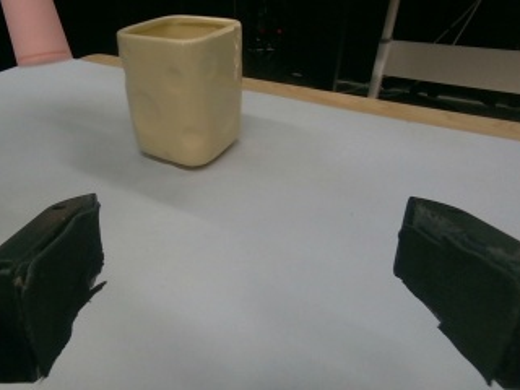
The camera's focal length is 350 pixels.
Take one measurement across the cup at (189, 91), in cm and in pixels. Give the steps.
Real size ≈ 9.6 cm
Endpoints: (127, 91), (239, 91)
Apparent size = 239 - 127 = 112 px
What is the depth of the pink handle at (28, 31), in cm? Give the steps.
Real size ≈ 2.8 cm
Endpoints: (10, 36), (60, 23)
Apparent size = sqrt((60 - 10)^2 + (36 - 23)^2) = 52 px
Depth = focal length * real size / apparent size = 350 * 2.8 / 52 = 18.8 cm
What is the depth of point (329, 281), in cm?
21.4
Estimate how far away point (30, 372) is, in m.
0.07
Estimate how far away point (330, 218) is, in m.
0.26
